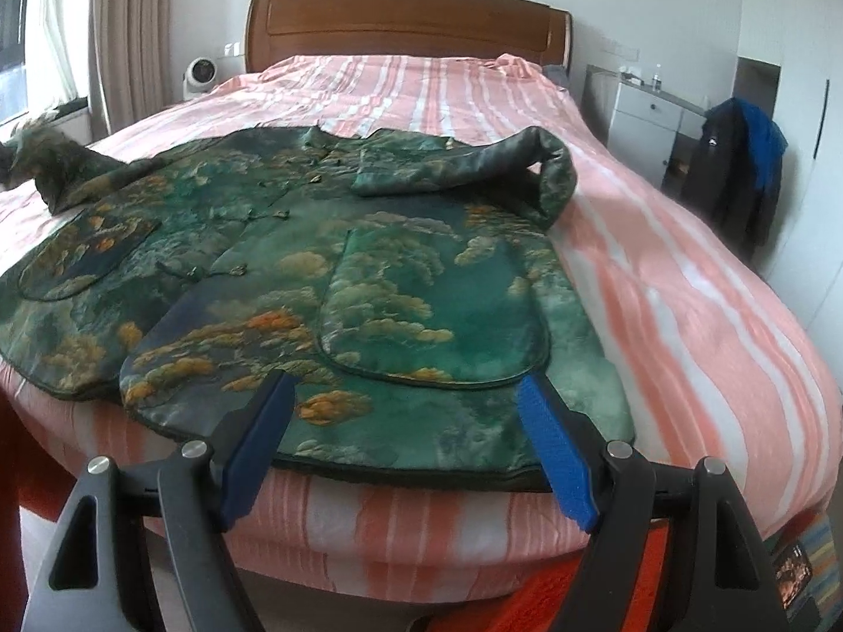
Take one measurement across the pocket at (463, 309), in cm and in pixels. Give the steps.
Actual span ≈ 13.8 cm
Opposite edges: (329, 285), (545, 325)
Span in pixels = sqrt((545 - 329)^2 + (325 - 285)^2) = 220 px
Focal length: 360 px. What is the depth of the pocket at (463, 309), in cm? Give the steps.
Depth = focal length * actual span / span in pixels = 360 * 13.8 / 220 = 22.6 cm
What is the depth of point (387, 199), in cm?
35.8
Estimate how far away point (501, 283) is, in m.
0.24
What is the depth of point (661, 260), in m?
0.37
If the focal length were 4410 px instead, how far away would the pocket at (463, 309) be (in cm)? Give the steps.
Depth = focal length * actual span / span in pixels = 4410 * 13.8 / 220 = 276.6 cm
